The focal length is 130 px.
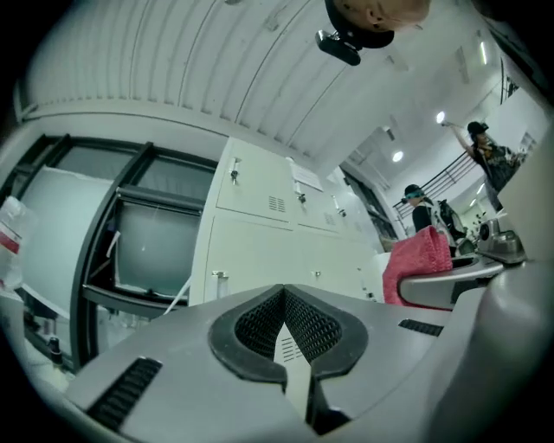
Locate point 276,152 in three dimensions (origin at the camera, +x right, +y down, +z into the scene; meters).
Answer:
(-0.046, -0.813, 1.469)

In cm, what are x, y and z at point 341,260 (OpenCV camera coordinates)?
(25.6, 17.1, 50.7)

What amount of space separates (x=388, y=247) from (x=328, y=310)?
2570 millimetres

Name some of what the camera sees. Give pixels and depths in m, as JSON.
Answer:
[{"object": "lockers", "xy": [260, 242], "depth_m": 0.372}]

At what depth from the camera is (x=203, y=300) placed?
8.98 inches

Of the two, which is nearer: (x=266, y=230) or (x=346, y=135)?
(x=266, y=230)

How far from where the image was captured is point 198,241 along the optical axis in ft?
0.936

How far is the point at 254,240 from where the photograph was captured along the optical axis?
365 mm

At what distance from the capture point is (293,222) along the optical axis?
1.570ft

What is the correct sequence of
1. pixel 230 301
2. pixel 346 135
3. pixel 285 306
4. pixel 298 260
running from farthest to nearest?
pixel 346 135 → pixel 298 260 → pixel 285 306 → pixel 230 301

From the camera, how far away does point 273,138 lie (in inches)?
60.45

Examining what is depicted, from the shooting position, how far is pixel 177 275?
34.51 inches

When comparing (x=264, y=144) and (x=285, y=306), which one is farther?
(x=264, y=144)

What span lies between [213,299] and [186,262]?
965 mm

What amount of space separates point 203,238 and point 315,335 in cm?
31.7

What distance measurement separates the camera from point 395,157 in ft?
12.240

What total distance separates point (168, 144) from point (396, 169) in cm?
688.4

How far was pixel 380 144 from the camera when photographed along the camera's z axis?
3.453m
